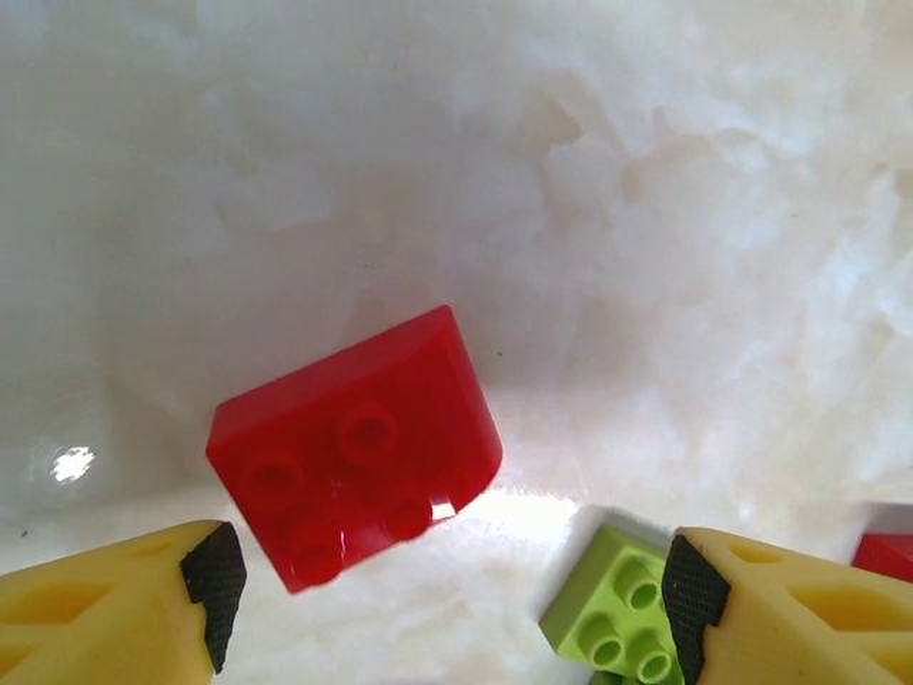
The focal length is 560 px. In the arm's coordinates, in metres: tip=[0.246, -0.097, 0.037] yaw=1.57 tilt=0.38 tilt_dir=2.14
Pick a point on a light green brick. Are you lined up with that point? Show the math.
Light green brick: at (616, 630)
Going straight down, the gripper lands at: (444, 539)
Error right in the picture ~ 0.047 m
Error up in the picture ~ -0.042 m
Picture right, in the arm's axes = (cos(yaw), sin(yaw)) = (cos(1.57), sin(1.57)) = (0.001, 1.000)
Picture up, in the arm's axes = (-sin(yaw), cos(yaw)) = (-1.000, 0.001)
Move = error right * picture right + error up * picture up = 0.047 * (0.001, 1.000) + (-0.042) * (-1.000, 0.001) = (0.042, 0.047) m
Target = tip + move = (0.246, -0.097) + (0.042, 0.047) = (0.288, -0.050) m
Distance to move = sqrt(0.042**2 + 0.047**2) = 0.063 m
Lined up (within 0.02 m)? 0.063 >= 0.02, so no
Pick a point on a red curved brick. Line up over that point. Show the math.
Red curved brick: at (355, 448)
Going straight down, the gripper lands at: (444, 539)
Error right in the picture ~ -0.015 m
Error up in the picture ~ 0.019 m
Picture right, in the arm's axes = (cos(yaw), sin(yaw)) = (cos(1.57), sin(1.57)) = (0.001, 1.000)
Picture up, in the arm's axes = (-sin(yaw), cos(yaw)) = (-1.000, 0.001)
Move = error right * picture right + error up * picture up = -0.015 * (0.001, 1.000) + 0.019 * (-1.000, 0.001) = (-0.019, -0.015) m
Target = tip + move = (0.246, -0.097) + (-0.019, -0.015) = (0.227, -0.112) m
Distance to move = sqrt((-0.019)**2 + (-0.015)**2) = 0.024 m
Lined up before the move (within 0.02 m)? 0.024 >= 0.02, so no
